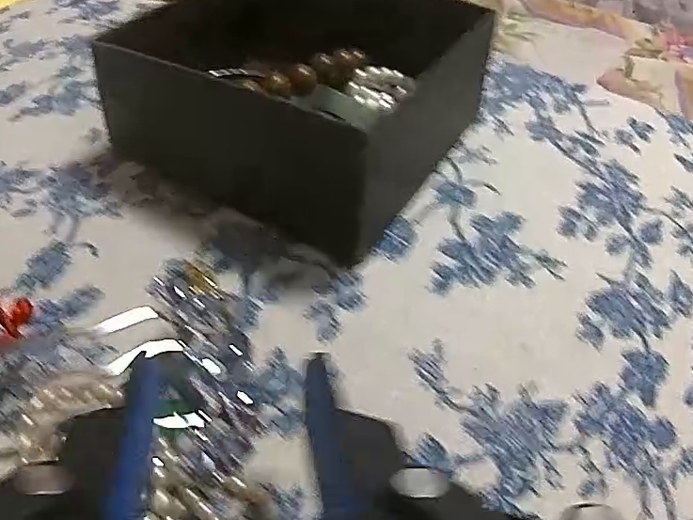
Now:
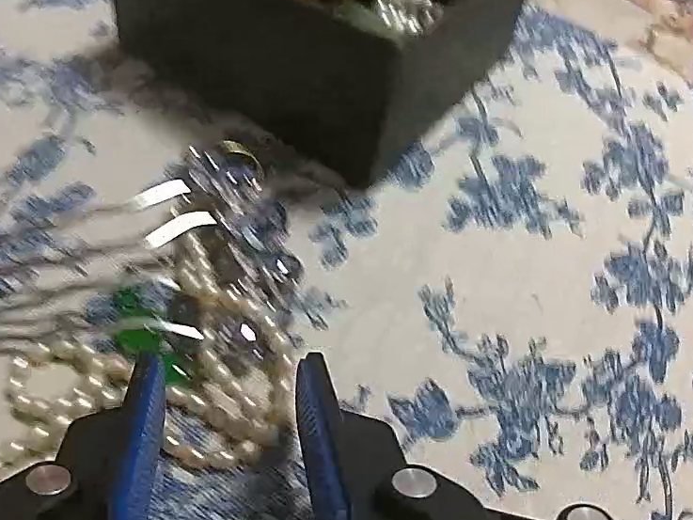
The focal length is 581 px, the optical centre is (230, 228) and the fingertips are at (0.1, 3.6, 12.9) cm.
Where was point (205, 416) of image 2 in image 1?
[223, 487]
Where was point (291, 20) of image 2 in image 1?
[269, 115]
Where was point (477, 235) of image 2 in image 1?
[462, 295]
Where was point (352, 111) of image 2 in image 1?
[333, 194]
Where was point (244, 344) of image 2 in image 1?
[250, 421]
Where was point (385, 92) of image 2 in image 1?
[361, 175]
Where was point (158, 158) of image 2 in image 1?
[157, 256]
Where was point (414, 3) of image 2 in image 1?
[384, 79]
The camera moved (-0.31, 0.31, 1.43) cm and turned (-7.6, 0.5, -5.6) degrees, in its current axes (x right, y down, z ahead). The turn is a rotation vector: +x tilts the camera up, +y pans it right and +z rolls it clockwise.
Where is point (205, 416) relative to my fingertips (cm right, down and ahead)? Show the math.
Same point in image 1: (223, 487)
Lens distortion: too large to triangulate
Depth by eye ≈ 13.5 cm
Right of the camera = (x − centre x) × depth ÷ focal length = (205 − 230) × 13.5 ÷ 581 = -0.6 cm
Down from the camera = (y − centre y) × depth ÷ focal length = (416 − 228) × 13.5 ÷ 581 = 4.4 cm
From the fingertips = (right, down, depth) − fingertips = (-0.6, 4.4, 13.5) − (0.1, 3.6, 12.9) = (-0.7, 0.8, 0.6) cm
Would the fingertips close on that exact spot? yes
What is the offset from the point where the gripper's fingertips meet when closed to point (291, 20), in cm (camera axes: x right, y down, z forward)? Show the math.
Same point in image 1: (269, 115)
Lens distortion: too large to triangulate
Depth by eye ≈ 16.1 cm
Right of the camera ≈ 1.8 cm
Down from the camera ≈ -6.1 cm
From the fingertips = (right, down, depth) − fingertips = (1.8, -6.1, 16.1) − (0.1, 3.6, 12.9) = (1.7, -9.7, 3.2) cm
Would the fingertips close on that exact spot? no
